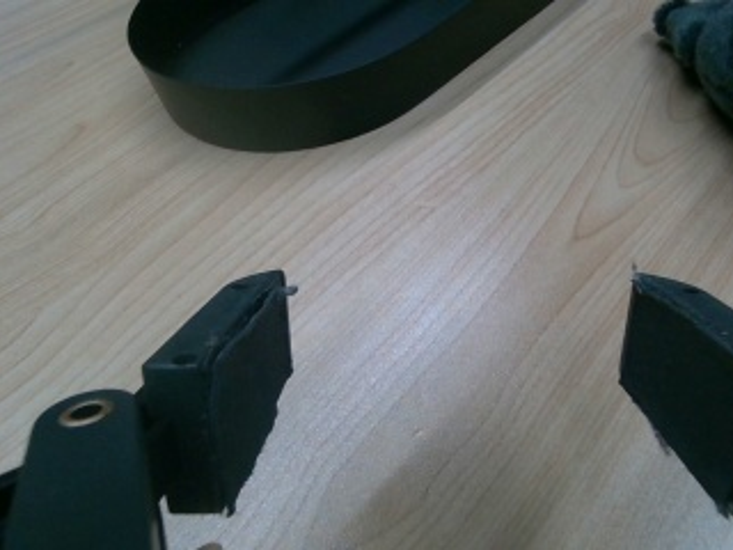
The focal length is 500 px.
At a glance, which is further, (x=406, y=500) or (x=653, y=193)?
(x=653, y=193)

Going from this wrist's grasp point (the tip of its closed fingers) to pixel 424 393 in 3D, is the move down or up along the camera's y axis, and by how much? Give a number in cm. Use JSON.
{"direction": "down", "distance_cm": 2.7}

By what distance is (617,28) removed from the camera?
0.230 meters

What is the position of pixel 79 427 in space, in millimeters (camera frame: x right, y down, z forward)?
(-35, 19, 63)

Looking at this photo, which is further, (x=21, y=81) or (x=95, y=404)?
(x=21, y=81)

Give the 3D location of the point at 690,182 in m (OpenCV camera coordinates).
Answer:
(0.116, -0.033, 0.167)

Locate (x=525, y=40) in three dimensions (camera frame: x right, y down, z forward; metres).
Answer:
(0.078, -0.115, 0.235)

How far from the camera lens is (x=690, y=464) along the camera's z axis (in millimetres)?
75

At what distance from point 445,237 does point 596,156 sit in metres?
0.069

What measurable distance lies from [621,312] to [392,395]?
73 millimetres

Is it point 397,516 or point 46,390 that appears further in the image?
point 46,390

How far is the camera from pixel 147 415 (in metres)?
0.069

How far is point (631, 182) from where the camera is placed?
0.172m

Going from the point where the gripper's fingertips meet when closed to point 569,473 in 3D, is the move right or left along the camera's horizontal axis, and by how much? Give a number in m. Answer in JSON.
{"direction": "right", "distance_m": 0.031}

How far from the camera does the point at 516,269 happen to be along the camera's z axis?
0.159m

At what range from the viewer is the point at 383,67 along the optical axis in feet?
0.642

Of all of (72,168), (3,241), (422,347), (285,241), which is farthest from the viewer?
(72,168)

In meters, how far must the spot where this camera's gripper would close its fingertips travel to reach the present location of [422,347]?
0.041

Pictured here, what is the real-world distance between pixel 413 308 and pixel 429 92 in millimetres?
111

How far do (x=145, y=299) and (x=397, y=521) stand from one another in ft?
0.374

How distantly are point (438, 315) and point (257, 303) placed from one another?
78 mm

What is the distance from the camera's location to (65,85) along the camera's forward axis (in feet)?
0.897

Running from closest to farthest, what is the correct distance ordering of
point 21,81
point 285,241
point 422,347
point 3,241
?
point 422,347 → point 285,241 → point 3,241 → point 21,81

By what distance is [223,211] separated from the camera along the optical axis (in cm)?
19.8

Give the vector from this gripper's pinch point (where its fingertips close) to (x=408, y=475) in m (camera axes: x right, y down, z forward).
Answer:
(-0.009, 0.045, 0.017)

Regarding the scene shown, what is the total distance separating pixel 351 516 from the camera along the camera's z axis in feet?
0.409

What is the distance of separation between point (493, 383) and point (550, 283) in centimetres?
3.9
